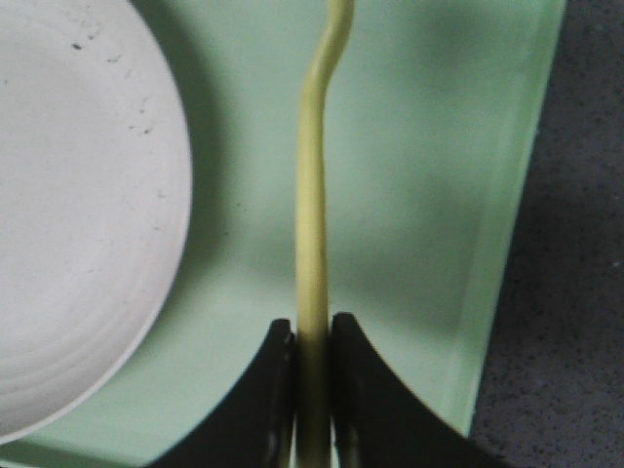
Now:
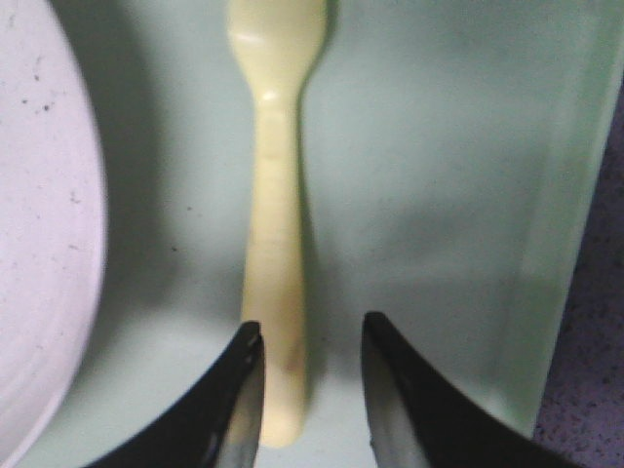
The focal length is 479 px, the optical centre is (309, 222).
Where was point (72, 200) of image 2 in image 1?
[159, 196]
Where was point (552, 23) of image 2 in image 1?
[494, 81]
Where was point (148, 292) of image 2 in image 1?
[206, 266]
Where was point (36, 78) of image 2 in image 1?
[141, 111]
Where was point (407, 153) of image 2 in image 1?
[394, 168]
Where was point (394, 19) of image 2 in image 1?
[385, 77]
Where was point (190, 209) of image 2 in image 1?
[239, 205]
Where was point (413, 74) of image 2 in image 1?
[399, 114]
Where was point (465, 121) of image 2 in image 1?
[435, 147]
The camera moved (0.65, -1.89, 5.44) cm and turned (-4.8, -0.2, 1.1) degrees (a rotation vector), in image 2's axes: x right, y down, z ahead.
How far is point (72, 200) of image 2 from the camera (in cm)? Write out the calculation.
Match in image 1: (159, 196)
Lens distortion: small
Corrected for the turn = (159, 196) rotated by (4.8, 0.2, -1.1) degrees = (159, 158)
Shift in x = 159 − 72 = 87 px
Pixels from centre = 159 − 309 = -150 px
Depth = (focal length × move right − pixels from centre × move ahead) ÷ shift = (479 × 0.65 − (-150) × 5.44) ÷ 87 = (311.35 − (-816)) ÷ 87 = 1127.35 ÷ 87 = 13.0 cm
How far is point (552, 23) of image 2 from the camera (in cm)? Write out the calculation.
Match in image 1: (494, 81)
Lens distortion: small
Corrected for the turn = (494, 81) rotated by (4.8, 0.2, -1.1) degrees = (498, 32)
Shift in x = 498 − 552 = -54 px
Pixels from centre = 498 − 309 = 189 px
Depth = (focal length × move right − pixels from centre × move ahead) ÷ shift = (479 × 0.65 − 189 × 5.44) ÷ (-54) = (311.35 − 1028.16) ÷ (-54) = -716.81 ÷ (-54) = 13.3 cm
